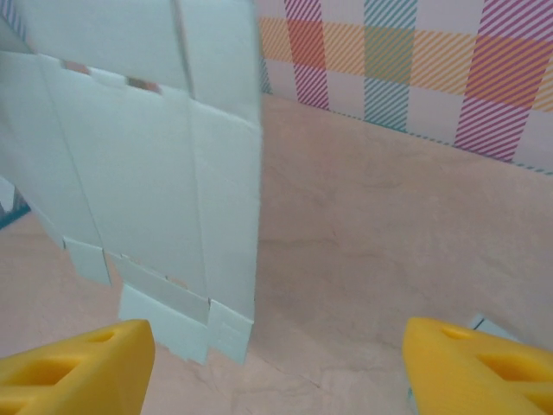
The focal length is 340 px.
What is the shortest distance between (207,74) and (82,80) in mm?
82

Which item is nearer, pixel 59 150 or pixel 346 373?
pixel 59 150

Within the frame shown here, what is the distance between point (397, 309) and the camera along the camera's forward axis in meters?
0.380

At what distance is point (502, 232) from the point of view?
0.421 metres

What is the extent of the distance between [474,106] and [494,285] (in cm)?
27.6

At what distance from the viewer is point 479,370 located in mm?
63

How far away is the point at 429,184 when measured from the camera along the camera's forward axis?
50.1cm

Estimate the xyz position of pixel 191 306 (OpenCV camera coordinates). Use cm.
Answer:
(-6.2, 7.5, 26.0)

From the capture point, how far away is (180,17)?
125 mm

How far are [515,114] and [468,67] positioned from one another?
9.3cm

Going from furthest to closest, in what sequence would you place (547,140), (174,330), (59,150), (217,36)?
1. (547,140)
2. (174,330)
3. (59,150)
4. (217,36)

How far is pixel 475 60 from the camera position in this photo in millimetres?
466

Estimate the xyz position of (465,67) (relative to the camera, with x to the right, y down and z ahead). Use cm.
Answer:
(27.6, -20.2, 48.2)

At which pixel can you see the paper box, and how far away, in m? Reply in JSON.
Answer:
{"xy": [147, 156], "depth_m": 0.183}

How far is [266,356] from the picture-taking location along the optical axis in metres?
0.371

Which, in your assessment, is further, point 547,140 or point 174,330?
point 547,140

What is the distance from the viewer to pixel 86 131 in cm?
19.4

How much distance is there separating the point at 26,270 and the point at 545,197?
773 millimetres
